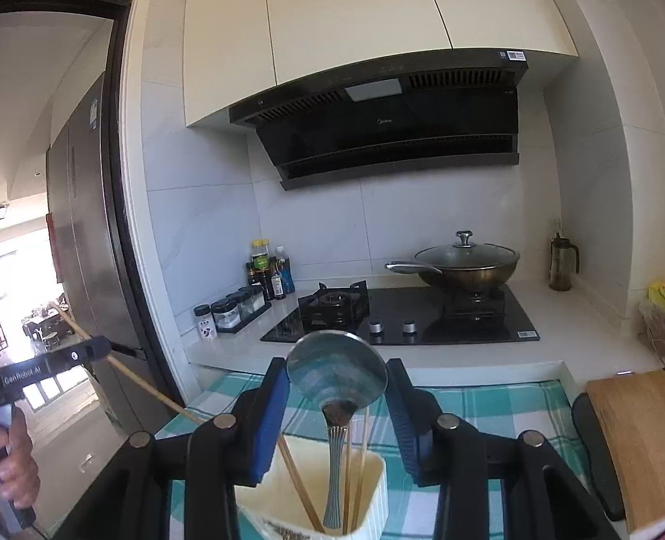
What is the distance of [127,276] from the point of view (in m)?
0.72

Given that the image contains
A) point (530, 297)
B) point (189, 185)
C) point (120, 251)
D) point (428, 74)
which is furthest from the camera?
point (189, 185)

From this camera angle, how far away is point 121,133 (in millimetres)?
615

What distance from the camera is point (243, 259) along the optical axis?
3.755 feet

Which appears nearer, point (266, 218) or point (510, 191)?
point (510, 191)

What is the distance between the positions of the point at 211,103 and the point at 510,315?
3.624 feet

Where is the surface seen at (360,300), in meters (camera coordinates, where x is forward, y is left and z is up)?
(0.922, -0.088, -0.096)

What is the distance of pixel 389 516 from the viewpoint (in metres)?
0.29

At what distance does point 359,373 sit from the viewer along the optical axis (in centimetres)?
9.7

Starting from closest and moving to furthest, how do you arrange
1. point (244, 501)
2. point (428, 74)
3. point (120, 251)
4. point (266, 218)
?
point (244, 501) < point (428, 74) < point (120, 251) < point (266, 218)

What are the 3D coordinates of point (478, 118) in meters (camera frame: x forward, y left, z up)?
(0.735, -0.444, 0.474)

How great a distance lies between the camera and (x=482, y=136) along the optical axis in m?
0.78

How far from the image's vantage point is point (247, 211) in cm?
118.8

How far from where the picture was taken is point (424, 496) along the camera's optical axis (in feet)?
1.03

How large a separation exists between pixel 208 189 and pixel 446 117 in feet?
2.75

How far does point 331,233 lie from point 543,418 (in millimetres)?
971

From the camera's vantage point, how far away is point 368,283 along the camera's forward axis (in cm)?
115.6

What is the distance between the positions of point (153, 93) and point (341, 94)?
60.5 centimetres

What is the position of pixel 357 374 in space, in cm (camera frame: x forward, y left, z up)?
(9.7, -0.9, -3.6)

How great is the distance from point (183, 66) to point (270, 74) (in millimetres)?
422

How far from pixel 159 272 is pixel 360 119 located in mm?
769

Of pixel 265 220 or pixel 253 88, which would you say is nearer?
pixel 253 88

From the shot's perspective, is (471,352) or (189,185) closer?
(471,352)
